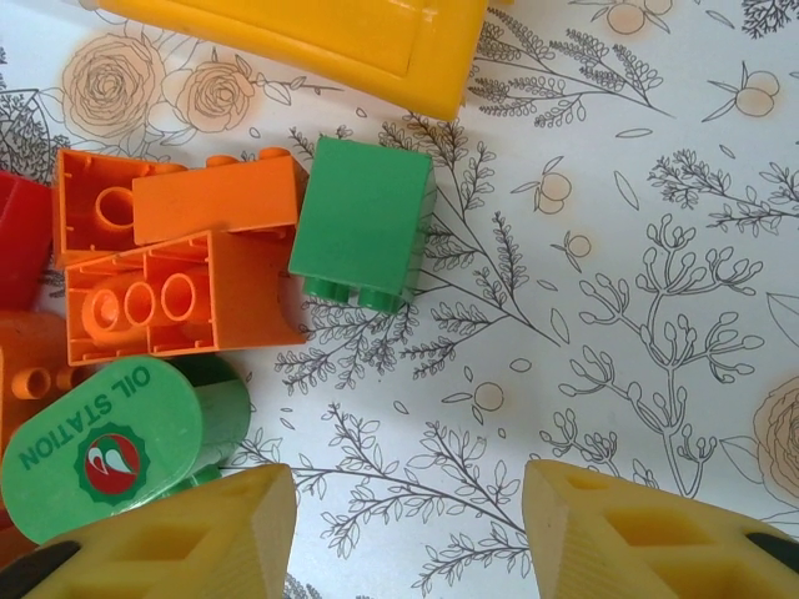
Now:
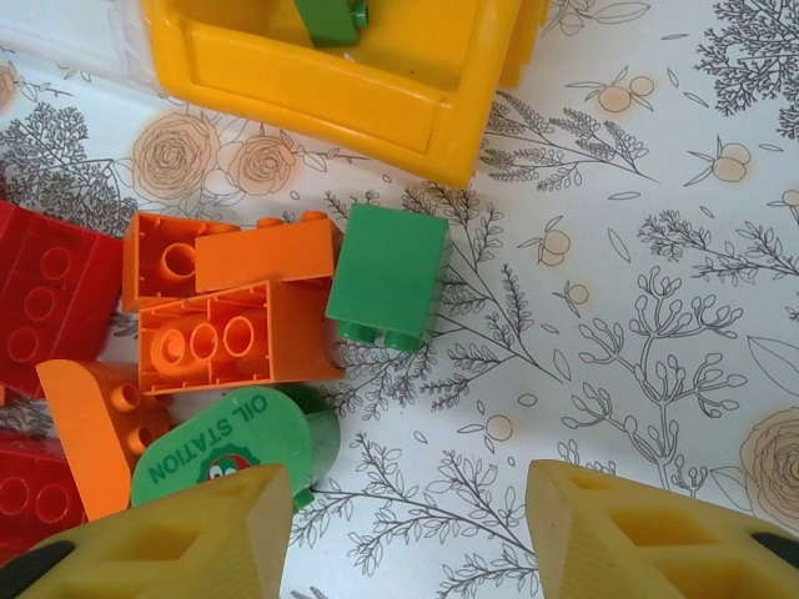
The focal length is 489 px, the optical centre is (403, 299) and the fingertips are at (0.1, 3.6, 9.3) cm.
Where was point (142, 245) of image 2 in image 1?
[69, 189]
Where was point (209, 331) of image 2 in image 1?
[145, 291]
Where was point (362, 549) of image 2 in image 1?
[337, 530]
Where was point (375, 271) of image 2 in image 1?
[346, 218]
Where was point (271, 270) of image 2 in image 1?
[219, 218]
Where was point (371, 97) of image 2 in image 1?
[340, 5]
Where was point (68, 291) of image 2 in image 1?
out of view
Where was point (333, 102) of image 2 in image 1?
[295, 12]
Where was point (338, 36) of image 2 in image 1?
out of view
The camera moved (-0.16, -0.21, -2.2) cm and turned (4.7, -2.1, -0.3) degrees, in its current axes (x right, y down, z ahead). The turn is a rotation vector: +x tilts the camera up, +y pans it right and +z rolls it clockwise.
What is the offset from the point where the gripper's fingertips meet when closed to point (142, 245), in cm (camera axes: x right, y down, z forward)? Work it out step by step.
Same point in image 1: (69, 189)
Lens distortion: small
Corrected for the turn = (69, 189) rotated by (-4.7, 2.1, 0.3) degrees = (100, 231)
Disparity in x = 100 − 142 = -42 px
Pixels from centre = 100 − 403 = -303 px
Depth = (focal length × move right − pixels from centre × move ahead) ÷ disparity = (489 × (-0.16) − (-303) × (-2.2)) ÷ (-42) = (-78.24 − 666.6) ÷ (-42) = -744.84 ÷ (-42) = 17.7 cm
Right of the camera = (x − centre x) × depth ÷ focal length = (142 − 403) × 17.7 ÷ 489 = -9.4 cm
Down from the camera = (y − centre y) × depth ÷ focal length = (245 − 299) × 17.7 ÷ 489 = -2.0 cm
Offset = (right, down, depth) − fingertips = (-9.4, -2.0, 17.7) − (0.1, 3.6, 9.3) = (-9.5, -5.6, 8.4) cm
Between the fingers? no
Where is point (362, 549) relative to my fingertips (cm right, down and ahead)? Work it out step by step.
Same point in image 1: (337, 530)
Lens distortion: small
Corrected for the turn = (337, 530) rotated by (-4.7, 2.1, 0.3) degrees = (351, 580)
Disparity in y = 580 − 549 = 31 px
Pixels from centre = 580 − 299 = 281 px
Depth = (focal length × move down − pixels from centre × move ahead) ÷ disparity = (489 × (-0.21) − 281 × (-2.2)) ÷ 31 = (-102.69 − (-618.2)) ÷ 31 = 515.51 ÷ 31 = 16.6 cm
Right of the camera = (x − centre x) × depth ÷ focal length = (362 − 403) × 16.6 ÷ 489 = -1.4 cm
Down from the camera = (y − centre y) × depth ÷ focal length = (549 − 299) × 16.6 ÷ 489 = 8.5 cm
Offset = (right, down, depth) − fingertips = (-1.4, 8.5, 16.6) − (0.1, 3.6, 9.3) = (-1.5, 4.9, 7.3) cm
Between the fingers? no
